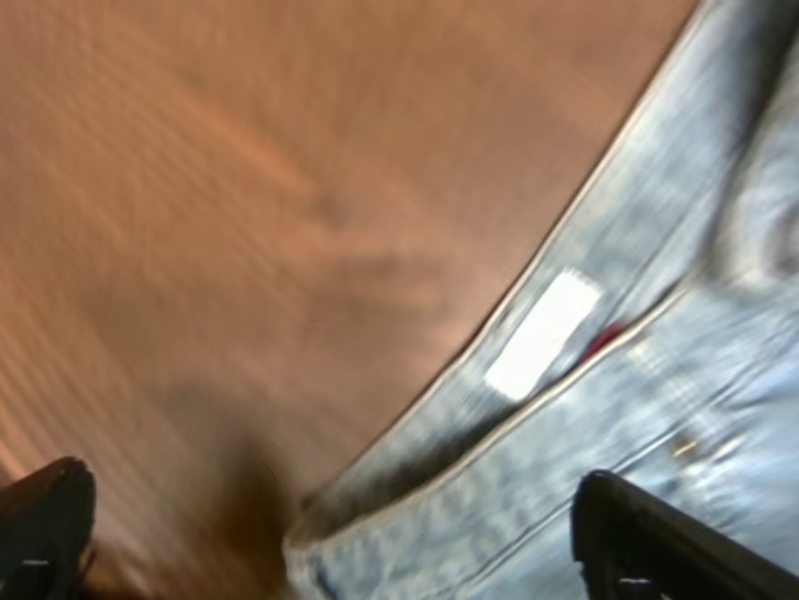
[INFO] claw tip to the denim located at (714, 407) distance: 19 centimetres
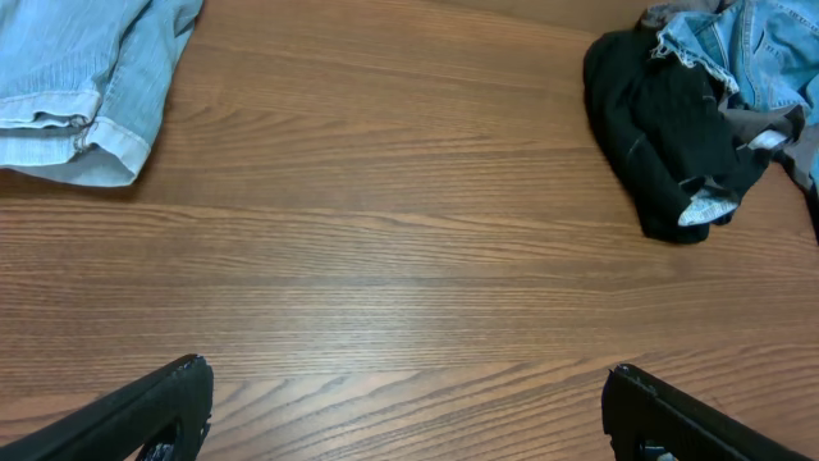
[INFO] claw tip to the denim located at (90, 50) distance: 42 centimetres
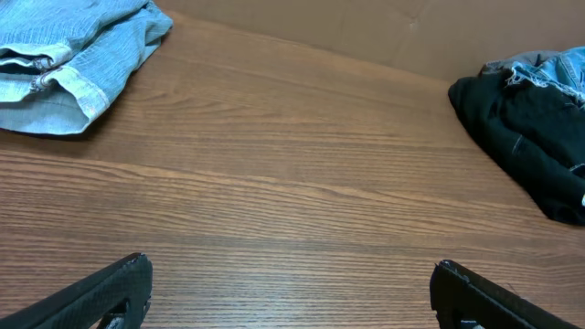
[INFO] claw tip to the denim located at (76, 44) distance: 30 centimetres
